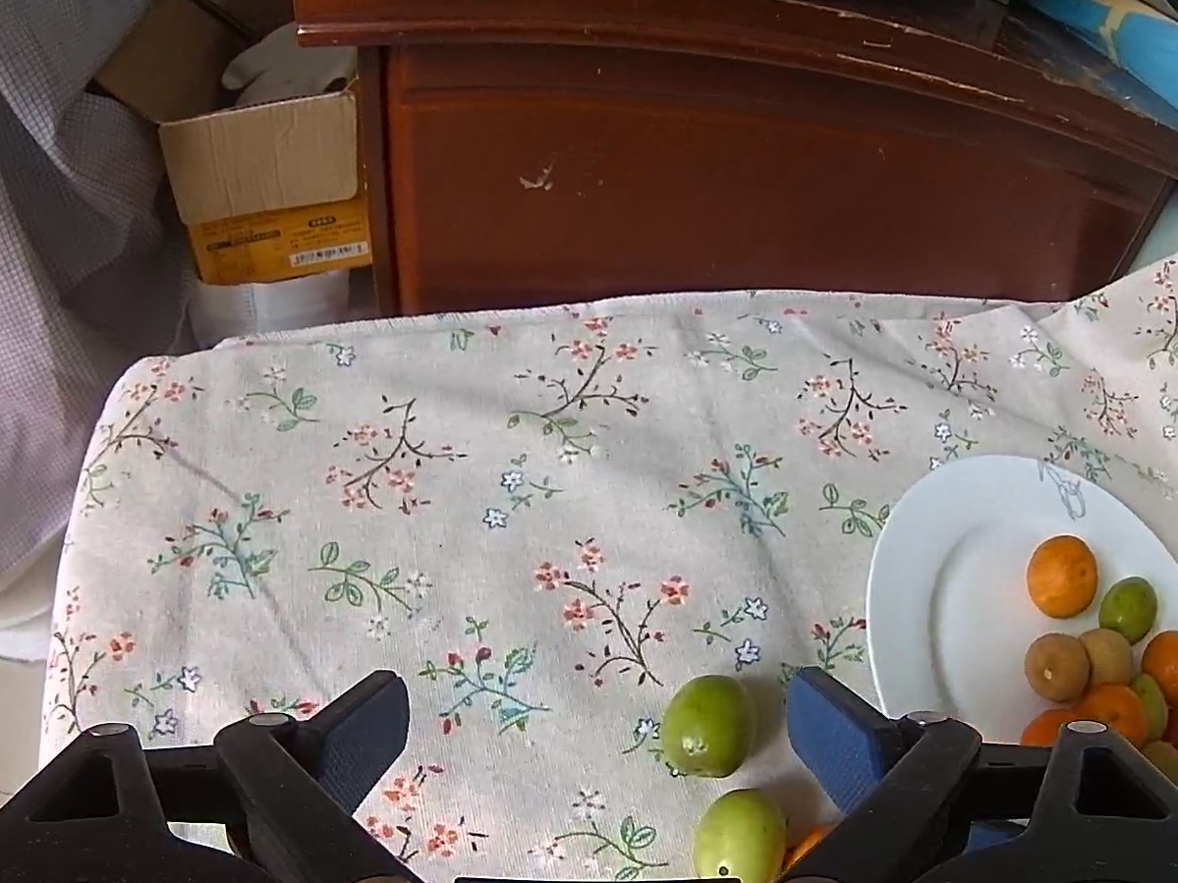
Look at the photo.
<question>Is the green fruit at (704, 737) on the right-hand or left-hand side of the orange at (1059, 578) in this picture?</question>
<answer>left</answer>
<question>In the displayed image, does the green fruit at (704, 737) lie down or up relative to the cloth at (546, 515)?</question>
<answer>down</answer>
<question>Which way must the white plate at (955, 622) move to be centred horizontally in the photo, right or left?</question>
<answer>left</answer>
<question>Taking the orange at (1059, 578) as the fixed target, in which direction, right or left, must the cloth at (546, 515) travel within the frame?</question>
<answer>right</answer>
<question>If the green fruit at (704, 737) were slid to the orange at (1059, 578), which way would it move in the image, down or up?</question>
<answer>up</answer>
<question>Is the green fruit at (704, 737) too wide to grasp if the fingers open to 0.04 m? True or false?</question>
<answer>False</answer>
